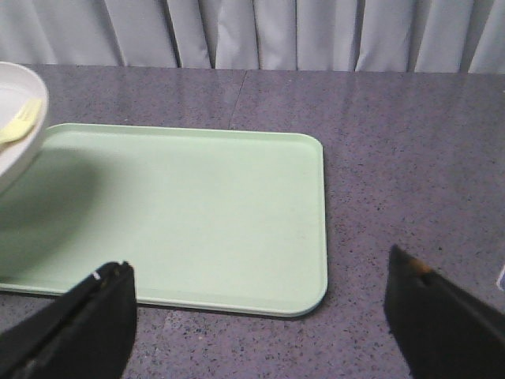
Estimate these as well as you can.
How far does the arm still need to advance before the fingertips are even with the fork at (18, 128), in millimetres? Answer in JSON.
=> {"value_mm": 263}
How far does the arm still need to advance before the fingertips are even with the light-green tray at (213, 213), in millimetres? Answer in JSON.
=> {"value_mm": 271}
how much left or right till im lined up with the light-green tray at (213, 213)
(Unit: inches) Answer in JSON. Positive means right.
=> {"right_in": -1.7}
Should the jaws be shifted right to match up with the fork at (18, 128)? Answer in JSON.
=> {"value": false}
